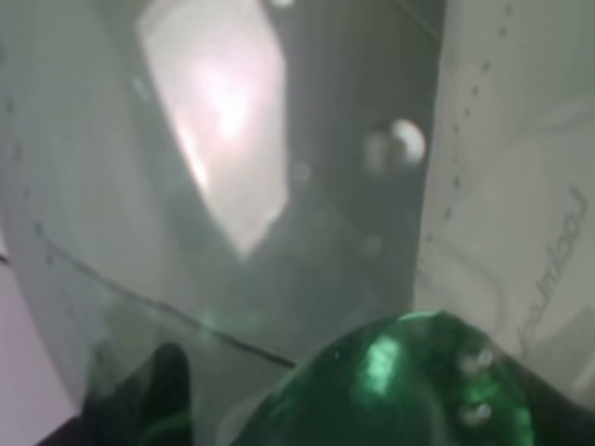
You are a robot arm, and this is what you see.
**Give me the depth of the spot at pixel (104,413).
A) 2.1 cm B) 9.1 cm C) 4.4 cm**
B)

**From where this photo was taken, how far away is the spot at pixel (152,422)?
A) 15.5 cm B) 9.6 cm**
B)

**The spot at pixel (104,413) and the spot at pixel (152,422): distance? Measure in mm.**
8 mm.

